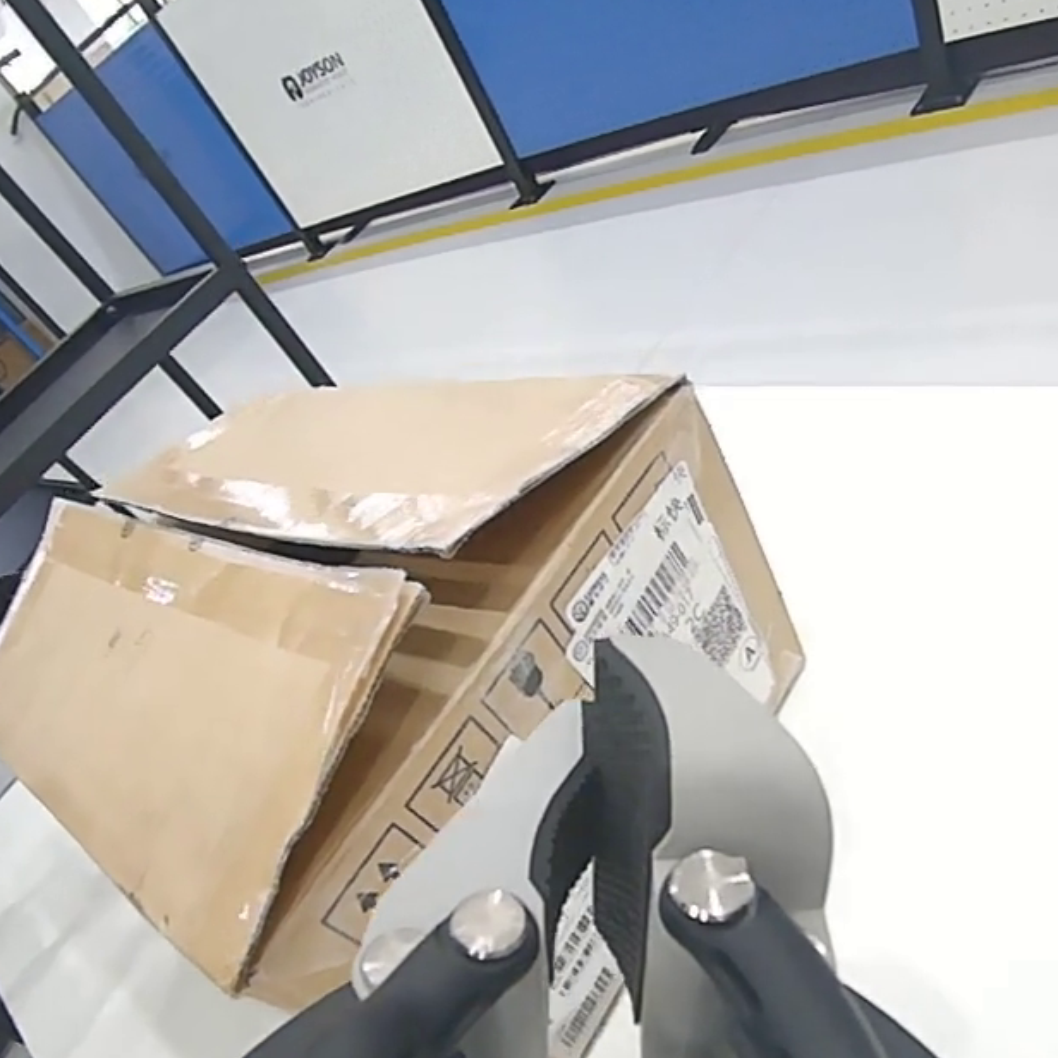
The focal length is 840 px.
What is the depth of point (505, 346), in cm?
226.5
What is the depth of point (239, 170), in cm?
355.4
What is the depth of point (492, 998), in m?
0.08
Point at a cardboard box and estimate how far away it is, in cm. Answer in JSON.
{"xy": [258, 686], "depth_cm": 24.7}
